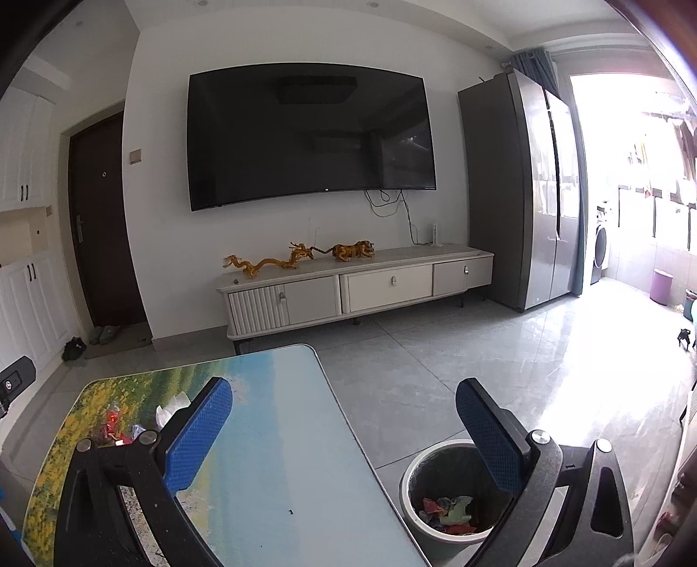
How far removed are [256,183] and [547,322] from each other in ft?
6.700

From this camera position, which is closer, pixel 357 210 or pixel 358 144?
pixel 358 144

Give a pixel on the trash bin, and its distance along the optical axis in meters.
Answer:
(414, 471), 0.448 meters

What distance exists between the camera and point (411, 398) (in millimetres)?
1019

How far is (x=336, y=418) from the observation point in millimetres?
357

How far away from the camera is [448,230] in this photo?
1916 mm

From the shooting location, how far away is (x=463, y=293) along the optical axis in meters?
1.870

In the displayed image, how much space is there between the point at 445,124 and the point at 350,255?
1322mm

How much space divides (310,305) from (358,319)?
1.353 ft

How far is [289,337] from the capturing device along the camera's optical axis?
1573 millimetres

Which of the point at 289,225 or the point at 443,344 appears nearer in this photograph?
the point at 443,344

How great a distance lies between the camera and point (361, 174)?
1.504 m

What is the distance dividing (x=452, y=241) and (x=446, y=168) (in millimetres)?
583

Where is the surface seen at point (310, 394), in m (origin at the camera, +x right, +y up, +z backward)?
(-0.054, -0.143, -0.410)

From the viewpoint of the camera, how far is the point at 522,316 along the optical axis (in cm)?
158.1

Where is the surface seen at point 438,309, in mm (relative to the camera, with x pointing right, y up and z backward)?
(654, -38, -1785)

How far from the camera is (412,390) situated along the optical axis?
1065mm
